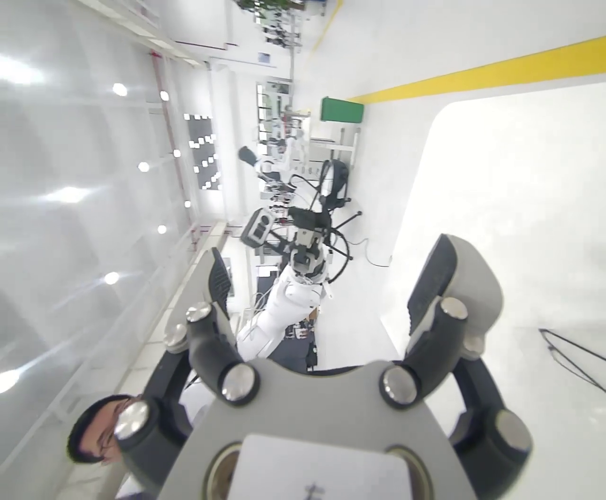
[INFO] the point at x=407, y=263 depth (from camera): 1.7 feet
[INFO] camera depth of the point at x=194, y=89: 22.8 feet
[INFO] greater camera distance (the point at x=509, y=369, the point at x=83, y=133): the point at x=83, y=133
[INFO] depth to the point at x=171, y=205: 21.7 feet
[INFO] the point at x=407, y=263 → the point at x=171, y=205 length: 25.9 feet
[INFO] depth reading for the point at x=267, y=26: 19.2 feet
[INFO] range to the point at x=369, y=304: 7.6 feet
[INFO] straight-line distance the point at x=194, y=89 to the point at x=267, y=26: 10.0 feet
